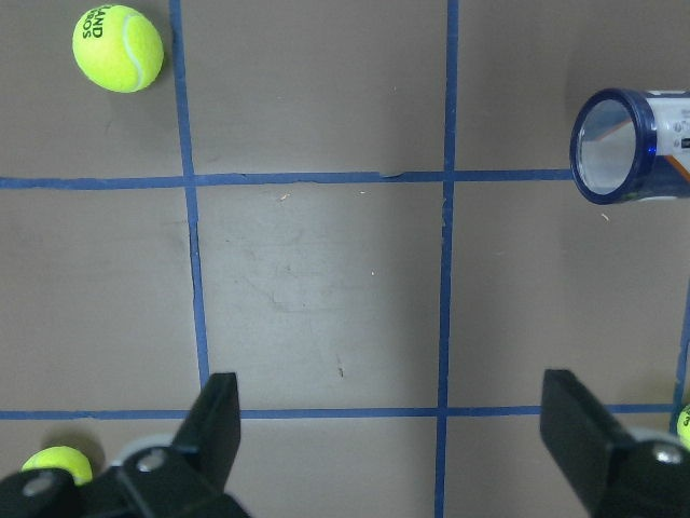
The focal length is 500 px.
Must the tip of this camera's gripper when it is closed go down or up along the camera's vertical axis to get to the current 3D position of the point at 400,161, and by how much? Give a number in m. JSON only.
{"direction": "up", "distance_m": 0.126}

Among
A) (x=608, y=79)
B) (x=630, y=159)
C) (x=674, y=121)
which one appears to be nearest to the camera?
(x=674, y=121)

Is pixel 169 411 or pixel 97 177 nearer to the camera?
pixel 97 177

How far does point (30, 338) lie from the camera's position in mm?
497

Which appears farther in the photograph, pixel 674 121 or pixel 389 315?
pixel 389 315

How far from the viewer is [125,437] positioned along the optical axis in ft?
1.71

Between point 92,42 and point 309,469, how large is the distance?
1.449 ft

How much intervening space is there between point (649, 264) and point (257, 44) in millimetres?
417

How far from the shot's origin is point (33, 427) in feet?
1.70

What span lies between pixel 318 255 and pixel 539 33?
277 mm

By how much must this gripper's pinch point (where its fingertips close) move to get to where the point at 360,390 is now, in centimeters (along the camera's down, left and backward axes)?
(9.6, 0.5, -35.0)

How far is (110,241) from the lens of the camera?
47.7cm

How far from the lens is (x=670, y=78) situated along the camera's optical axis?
446 mm

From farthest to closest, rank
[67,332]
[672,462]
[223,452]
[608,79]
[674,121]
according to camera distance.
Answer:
[67,332], [608,79], [674,121], [223,452], [672,462]

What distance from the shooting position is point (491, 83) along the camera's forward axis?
44.7 cm

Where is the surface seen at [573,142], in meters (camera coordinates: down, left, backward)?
(-0.091, -0.174, -0.400)

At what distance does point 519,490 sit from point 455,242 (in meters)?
0.28

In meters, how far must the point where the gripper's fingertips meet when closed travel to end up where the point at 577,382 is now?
0.06

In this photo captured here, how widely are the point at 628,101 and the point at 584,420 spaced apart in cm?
30.6

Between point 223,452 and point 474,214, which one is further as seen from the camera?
point 474,214

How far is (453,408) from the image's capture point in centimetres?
51.4

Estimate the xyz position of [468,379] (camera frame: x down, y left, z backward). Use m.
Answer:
(0.123, -0.115, -0.507)

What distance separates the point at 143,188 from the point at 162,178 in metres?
0.02

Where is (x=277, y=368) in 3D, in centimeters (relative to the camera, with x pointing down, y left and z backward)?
(11.1, 7.6, -50.4)

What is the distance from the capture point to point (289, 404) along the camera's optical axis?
513 mm

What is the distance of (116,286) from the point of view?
1.595 feet

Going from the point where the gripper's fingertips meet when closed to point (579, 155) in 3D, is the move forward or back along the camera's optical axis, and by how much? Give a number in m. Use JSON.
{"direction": "forward", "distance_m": 0.236}
